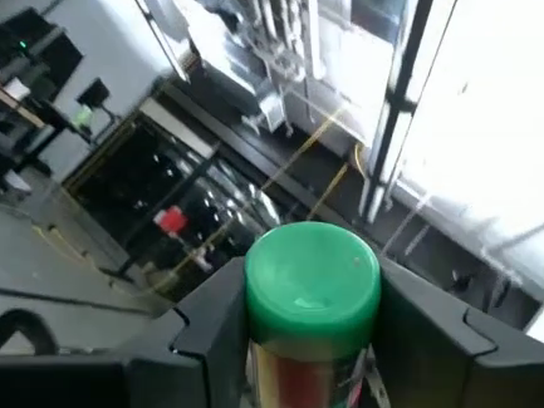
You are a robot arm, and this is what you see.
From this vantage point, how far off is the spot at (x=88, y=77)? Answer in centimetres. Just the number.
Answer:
489
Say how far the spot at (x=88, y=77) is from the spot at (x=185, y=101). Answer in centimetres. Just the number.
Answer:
135
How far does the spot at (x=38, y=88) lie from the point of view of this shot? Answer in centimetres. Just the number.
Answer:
364
